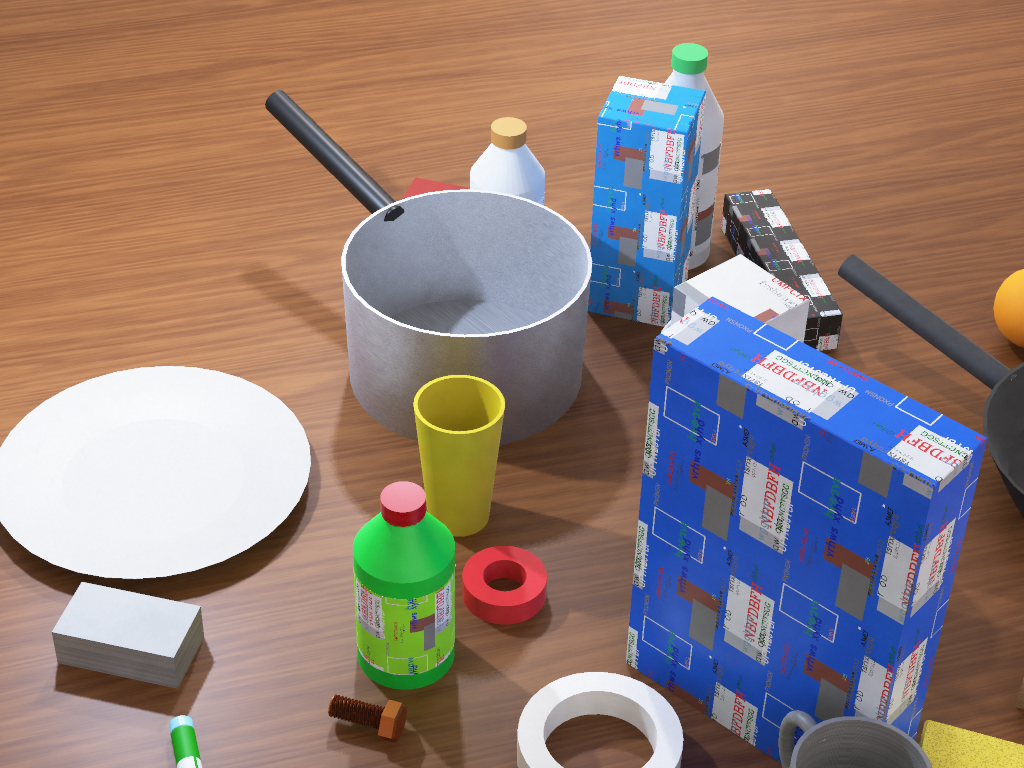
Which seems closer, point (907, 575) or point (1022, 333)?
point (907, 575)

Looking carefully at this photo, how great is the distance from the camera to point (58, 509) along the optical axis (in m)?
1.455

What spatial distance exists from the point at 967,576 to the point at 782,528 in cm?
31.5

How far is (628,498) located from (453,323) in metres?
0.254

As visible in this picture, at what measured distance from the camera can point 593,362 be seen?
1.616 metres

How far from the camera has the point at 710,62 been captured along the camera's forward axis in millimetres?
2005

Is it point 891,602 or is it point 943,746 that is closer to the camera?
point 891,602

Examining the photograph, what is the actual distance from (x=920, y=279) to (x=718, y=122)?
9.54 inches

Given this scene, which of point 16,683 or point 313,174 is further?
point 313,174

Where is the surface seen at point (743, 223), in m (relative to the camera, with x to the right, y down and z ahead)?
(0.207, -0.143, 1.712)

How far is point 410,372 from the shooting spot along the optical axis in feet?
4.886

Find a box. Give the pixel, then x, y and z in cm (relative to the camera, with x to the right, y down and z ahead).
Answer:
(782, 257), at (23.6, -11.0, 167.3)

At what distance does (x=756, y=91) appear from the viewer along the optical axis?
1962mm

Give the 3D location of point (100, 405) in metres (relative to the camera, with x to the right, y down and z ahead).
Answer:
(-0.331, 0.017, 1.542)

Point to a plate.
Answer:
(151, 472)

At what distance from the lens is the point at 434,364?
58.07 inches

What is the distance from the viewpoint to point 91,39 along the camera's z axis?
2.013 m

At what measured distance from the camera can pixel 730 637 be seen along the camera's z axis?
126.1cm

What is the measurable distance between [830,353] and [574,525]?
31.1 cm
